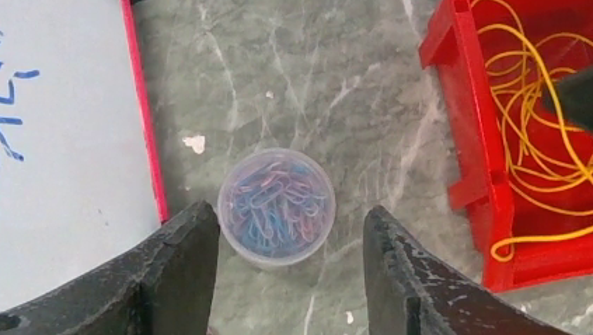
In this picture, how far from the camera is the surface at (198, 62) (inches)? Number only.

15

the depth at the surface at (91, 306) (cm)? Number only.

8

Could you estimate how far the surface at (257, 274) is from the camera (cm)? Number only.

35

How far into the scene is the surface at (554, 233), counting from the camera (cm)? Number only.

35

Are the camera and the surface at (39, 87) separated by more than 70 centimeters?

no

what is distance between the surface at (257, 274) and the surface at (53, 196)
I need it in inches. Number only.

5

